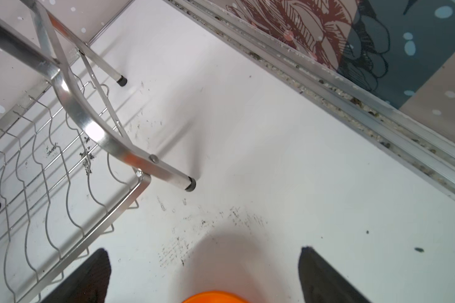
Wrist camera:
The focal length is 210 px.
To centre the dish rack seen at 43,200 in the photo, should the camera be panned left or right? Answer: left
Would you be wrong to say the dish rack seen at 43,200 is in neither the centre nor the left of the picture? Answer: yes
